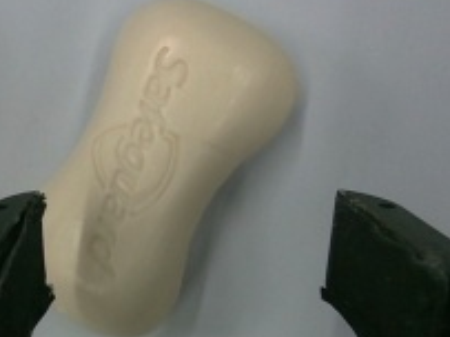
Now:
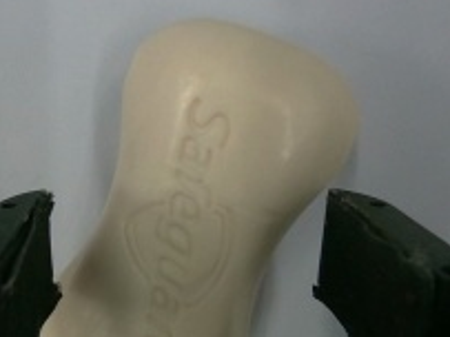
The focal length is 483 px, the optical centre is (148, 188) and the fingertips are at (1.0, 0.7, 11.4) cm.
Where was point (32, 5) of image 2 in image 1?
out of view
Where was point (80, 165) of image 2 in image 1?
[72, 106]
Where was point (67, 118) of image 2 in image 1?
[68, 69]
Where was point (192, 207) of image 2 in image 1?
[148, 132]
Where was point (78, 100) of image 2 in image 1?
[80, 56]
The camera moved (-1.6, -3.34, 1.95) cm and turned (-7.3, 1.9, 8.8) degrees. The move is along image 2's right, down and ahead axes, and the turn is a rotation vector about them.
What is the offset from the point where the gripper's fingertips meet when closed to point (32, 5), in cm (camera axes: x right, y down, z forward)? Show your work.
Same point in image 1: out of view, so can't triangulate
Estimated depth ~ 12.5 cm
Right of the camera = (x - centre x) * depth / focal length = (32 - 148) * 12.5 / 483 = -3.0 cm
Down from the camera = (y - centre y) * depth / focal length = (5 - 188) * 12.5 / 483 = -4.7 cm
Offset = (right, down, depth) - fingertips = (-3.0, -4.7, 12.5) - (1.0, 0.7, 11.4) = (-4.0, -5.4, 1.1) cm
If I closed now, would that point be between the fingertips? no
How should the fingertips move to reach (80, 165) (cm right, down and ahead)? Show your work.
Same point in image 1: (72, 106)
Lens distortion: small
Corrected for the turn = (72, 106) rotated by (7.3, -1.9, -8.8) degrees = (36, 55)
Disparity in y = 55 - 165 = -110 px
Pixels from centre = 55 - 188 = -133 px
Depth = (focal length * move down - pixels from centre * move ahead) / disparity = (483 * (-3.34) - (-133) * 1.95) / (-110) = (-1613.22 - (-259.35)) / (-110) = -1353.87 / (-110) = 12.3 cm
Right of the camera = (x - centre x) * depth / focal length = (80 - 148) * 12.3 / 483 = -1.7 cm
Down from the camera = (y - centre y) * depth / focal length = (165 - 188) * 12.3 / 483 = -0.6 cm
Offset = (right, down, depth) - fingertips = (-1.7, -0.6, 12.3) - (1.0, 0.7, 11.4) = (-2.7, -1.3, 0.9) cm
If I closed now, would that point be between the fingertips? maybe
